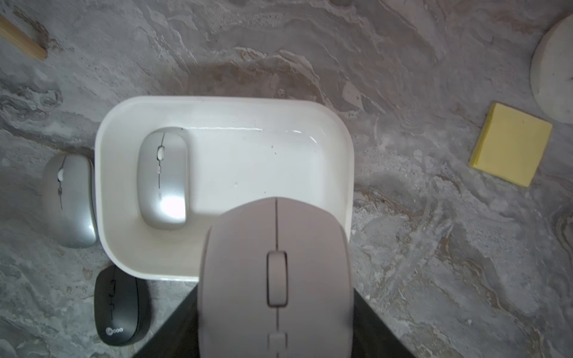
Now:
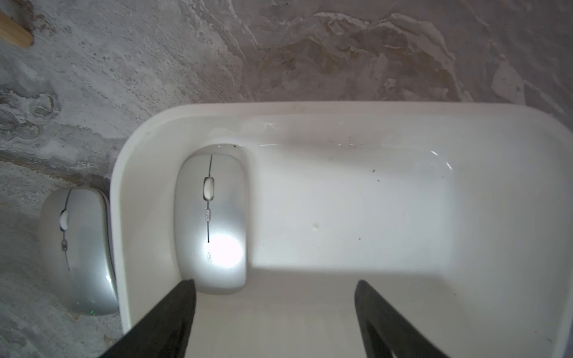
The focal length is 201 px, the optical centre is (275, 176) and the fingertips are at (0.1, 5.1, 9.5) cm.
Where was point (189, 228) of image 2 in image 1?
[148, 180]
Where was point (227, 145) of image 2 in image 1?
[176, 127]
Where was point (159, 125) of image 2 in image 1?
[127, 106]
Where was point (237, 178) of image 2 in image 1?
[180, 148]
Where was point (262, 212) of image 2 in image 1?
[200, 174]
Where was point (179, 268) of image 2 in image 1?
[139, 207]
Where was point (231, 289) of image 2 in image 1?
[175, 225]
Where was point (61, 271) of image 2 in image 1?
[55, 212]
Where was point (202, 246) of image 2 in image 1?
[155, 191]
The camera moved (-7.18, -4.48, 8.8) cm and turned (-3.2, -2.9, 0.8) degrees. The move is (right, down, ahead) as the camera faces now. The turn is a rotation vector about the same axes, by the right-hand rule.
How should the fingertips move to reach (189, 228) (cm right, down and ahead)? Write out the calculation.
In image 1: (148, 180)
Lens distortion: small
Corrected for the turn = (148, 180) rotated by (3.2, 2.9, -0.8) degrees = (162, 170)
Parallax in y = 170 - 228 = -58 px
Pixels from centre = 170 - 176 = -6 px
Depth = (focal length × move down - pixels from centre × move ahead) / parallax = (201 × (-4.48) - (-6) × 8.8) / (-58) = (-900.48 - (-52.8)) / (-58) = -847.68 / (-58) = 14.6 cm
Right of the camera ≈ -6.2 cm
Down from the camera ≈ 3.5 cm
From the fingertips = (right, down, depth) - fingertips = (-6.2, 3.5, 14.6) - (0.1, 5.1, 9.5) = (-6.3, -1.6, 5.1) cm
Between the fingers? no
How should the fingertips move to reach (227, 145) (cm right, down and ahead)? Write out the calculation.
In image 1: (176, 127)
Lens distortion: small
Corrected for the turn = (176, 127) rotated by (3.2, 2.9, -0.8) degrees = (186, 118)
Parallax in x = 186 - 227 = -41 px
Pixels from centre = 186 - 275 = -89 px
Depth = (focal length × move right - pixels from centre × move ahead) / parallax = (201 × (-7.18) - (-89) × 8.8) / (-41) = (-1443.18 - (-783.2)) / (-41) = -659.98 / (-41) = 16.1 cm
Right of the camera ≈ -3.8 cm
Down from the camera ≈ -2.3 cm
From the fingertips = (right, down, depth) - fingertips = (-3.8, -2.3, 16.1) - (0.1, 5.1, 9.5) = (-3.9, -7.4, 6.6) cm
Between the fingers? no
